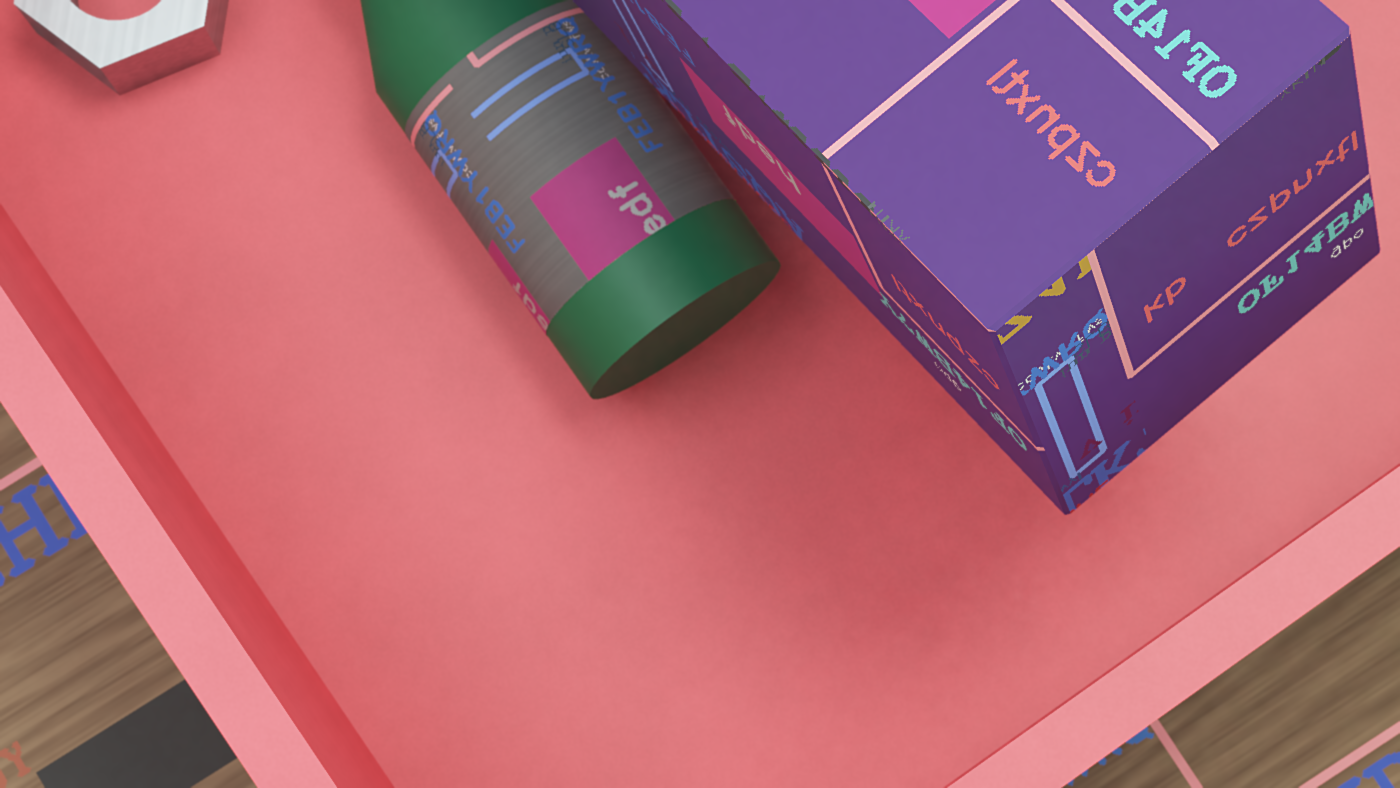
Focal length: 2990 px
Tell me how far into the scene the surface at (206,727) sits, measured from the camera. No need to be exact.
I'd estimate 595 millimeters.
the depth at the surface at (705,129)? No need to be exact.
Roughly 540 millimeters from the viewpoint.
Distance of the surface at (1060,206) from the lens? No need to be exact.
Depth: 441 millimeters.
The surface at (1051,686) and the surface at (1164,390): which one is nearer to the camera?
The surface at (1164,390) is closer to the camera.
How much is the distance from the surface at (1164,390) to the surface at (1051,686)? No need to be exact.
Looks like 119 millimeters.
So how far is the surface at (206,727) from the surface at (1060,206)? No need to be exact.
About 235 millimeters.
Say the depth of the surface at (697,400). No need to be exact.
The depth is 603 millimeters.
